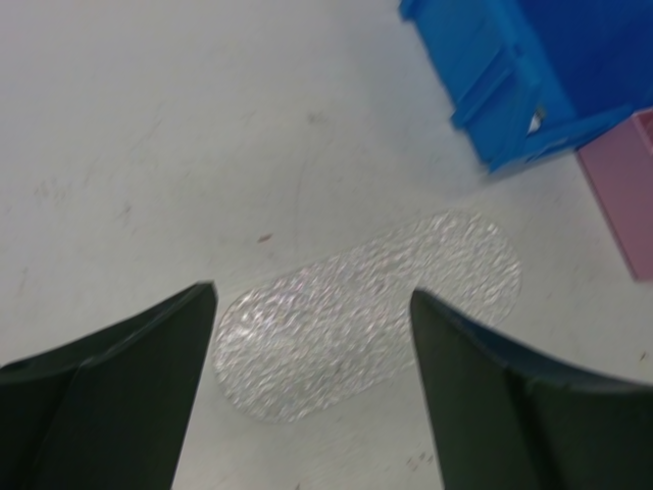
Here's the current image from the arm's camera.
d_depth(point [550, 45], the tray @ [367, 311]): 5.5 centimetres
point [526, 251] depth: 38.6 centimetres
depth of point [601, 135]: 37.5 centimetres
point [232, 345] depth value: 33.8 centimetres
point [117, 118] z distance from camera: 36.8 centimetres
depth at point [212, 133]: 37.5 centimetres
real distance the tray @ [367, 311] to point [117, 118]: 29.0 centimetres
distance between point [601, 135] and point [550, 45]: 11.3 centimetres
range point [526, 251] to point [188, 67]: 37.3 centimetres
